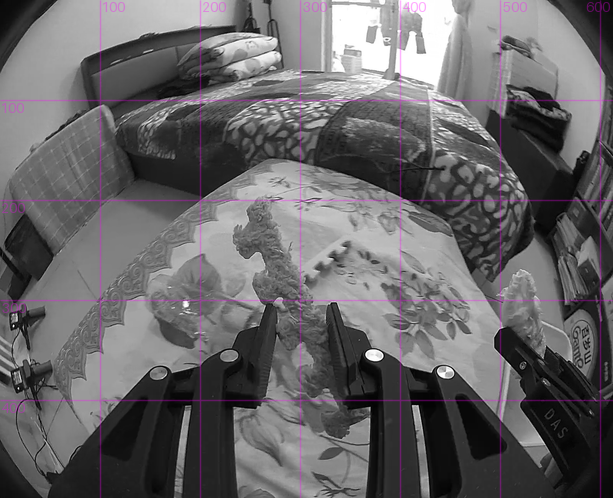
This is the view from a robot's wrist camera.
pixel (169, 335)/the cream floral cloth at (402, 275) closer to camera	pixel (169, 335)
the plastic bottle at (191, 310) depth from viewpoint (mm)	281
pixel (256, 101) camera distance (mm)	659
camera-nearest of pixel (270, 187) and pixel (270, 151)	pixel (270, 187)
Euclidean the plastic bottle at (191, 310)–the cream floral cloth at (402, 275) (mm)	297
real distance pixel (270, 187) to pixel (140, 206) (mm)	805
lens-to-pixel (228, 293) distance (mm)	308
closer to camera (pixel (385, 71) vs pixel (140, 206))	pixel (140, 206)
